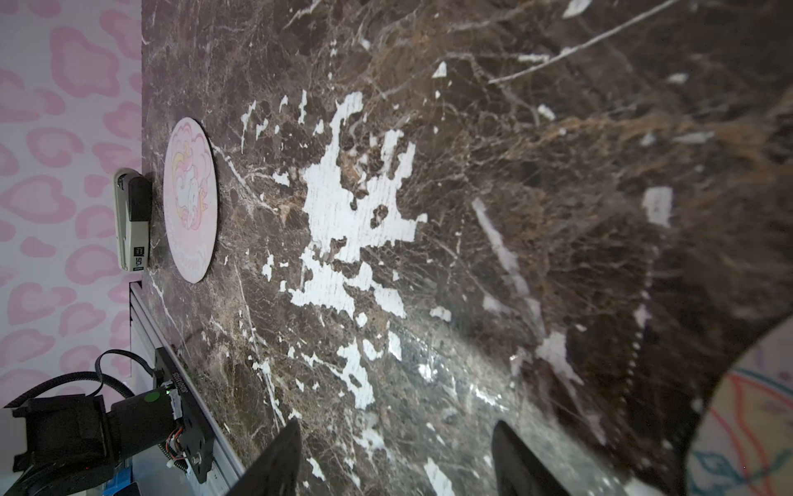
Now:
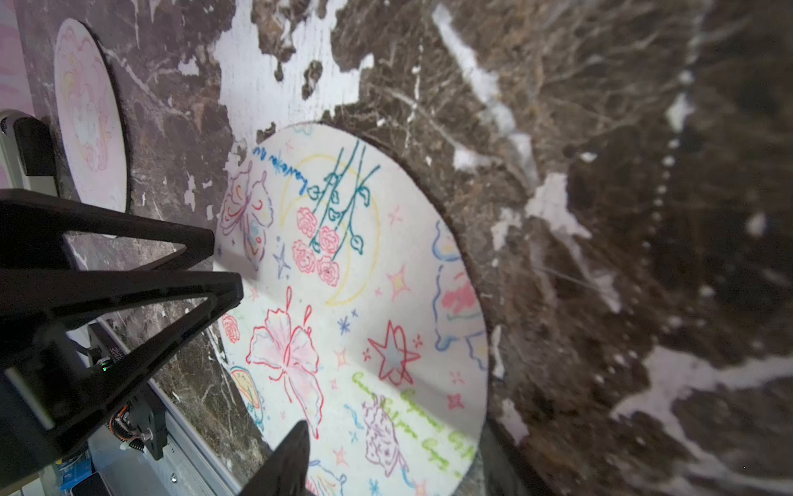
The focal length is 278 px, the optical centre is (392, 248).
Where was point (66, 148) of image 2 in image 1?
[164, 204]
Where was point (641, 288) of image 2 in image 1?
[620, 431]
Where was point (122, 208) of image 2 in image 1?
[205, 264]
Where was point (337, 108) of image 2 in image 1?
[397, 241]
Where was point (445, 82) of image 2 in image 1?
[479, 248]
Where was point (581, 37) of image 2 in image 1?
[575, 248]
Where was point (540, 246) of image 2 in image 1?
[545, 381]
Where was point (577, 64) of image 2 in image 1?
[573, 265]
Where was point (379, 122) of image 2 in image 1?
[428, 260]
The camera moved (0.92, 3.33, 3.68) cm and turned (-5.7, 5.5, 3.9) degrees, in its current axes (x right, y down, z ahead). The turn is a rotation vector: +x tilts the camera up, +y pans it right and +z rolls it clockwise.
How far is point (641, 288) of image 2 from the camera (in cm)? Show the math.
Same point in image 1: (620, 431)
Lens distortion: small, but non-square pixels can throw off triangulation
Depth by eye ≈ 6.9 cm
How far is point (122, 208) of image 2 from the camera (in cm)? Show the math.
Same point in image 1: (205, 264)
Lens distortion: small
Corrected for the turn = (205, 264) rotated by (5.7, -5.5, -3.9) degrees = (165, 251)
Shift in x = 165 - 122 = 43 px
Pixels from centre = 165 - 392 = -227 px
Depth = (focal length * move right - pixels from centre * move ahead) / shift = (278 * 0.92 - (-227) * 3.68) / 43 = (255.76 - (-835.36)) / 43 = 1091.12 / 43 = 25.4 cm
